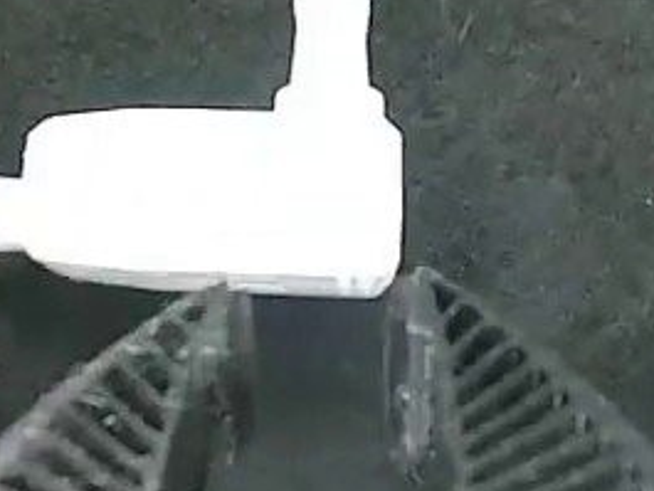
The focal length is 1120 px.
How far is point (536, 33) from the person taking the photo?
0.172 metres

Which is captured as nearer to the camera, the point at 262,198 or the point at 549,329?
the point at 262,198

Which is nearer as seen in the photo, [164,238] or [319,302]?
[164,238]

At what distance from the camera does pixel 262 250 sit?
0.141m

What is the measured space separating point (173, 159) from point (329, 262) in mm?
24

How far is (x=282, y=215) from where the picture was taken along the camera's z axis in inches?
5.53

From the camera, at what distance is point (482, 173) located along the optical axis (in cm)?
17.0

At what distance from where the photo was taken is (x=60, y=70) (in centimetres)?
17.4

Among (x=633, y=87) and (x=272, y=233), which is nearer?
(x=272, y=233)

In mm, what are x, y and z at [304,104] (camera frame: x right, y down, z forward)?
(-3, -18, 142)

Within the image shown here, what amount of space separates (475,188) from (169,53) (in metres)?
0.052

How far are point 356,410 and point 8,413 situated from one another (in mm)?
51

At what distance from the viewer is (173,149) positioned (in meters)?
0.143

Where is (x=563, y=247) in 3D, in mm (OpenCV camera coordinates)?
(36, 0, 168)

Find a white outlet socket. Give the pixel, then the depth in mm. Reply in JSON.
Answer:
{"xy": [191, 201], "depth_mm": 142}

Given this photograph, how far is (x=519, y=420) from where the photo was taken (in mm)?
106

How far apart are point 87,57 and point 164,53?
0.012 m

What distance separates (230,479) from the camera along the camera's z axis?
0.541ft
